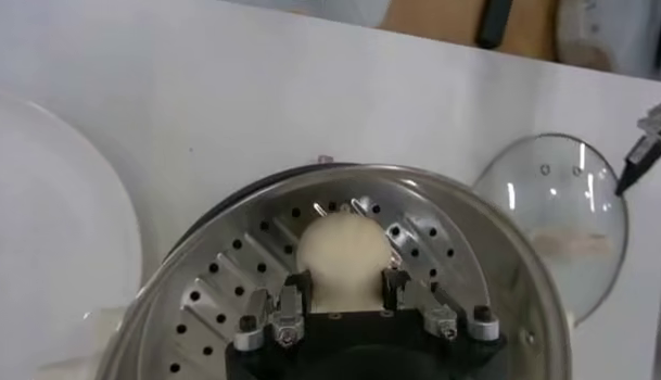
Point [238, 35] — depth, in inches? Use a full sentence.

From the lens, point [238, 35] is about 14.8 in away.

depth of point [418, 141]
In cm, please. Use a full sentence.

From the lens, point [418, 141] is about 44.2 cm away.

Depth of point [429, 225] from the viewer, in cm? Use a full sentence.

In this image, the depth of point [429, 225] is roughly 28.7 cm.

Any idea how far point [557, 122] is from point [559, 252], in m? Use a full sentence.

The actual distance between point [557, 122] and point [559, 252] is close to 0.185 m.

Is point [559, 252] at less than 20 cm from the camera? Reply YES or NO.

NO

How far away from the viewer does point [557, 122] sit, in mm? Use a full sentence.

Point [557, 122] sits 495 mm from the camera.

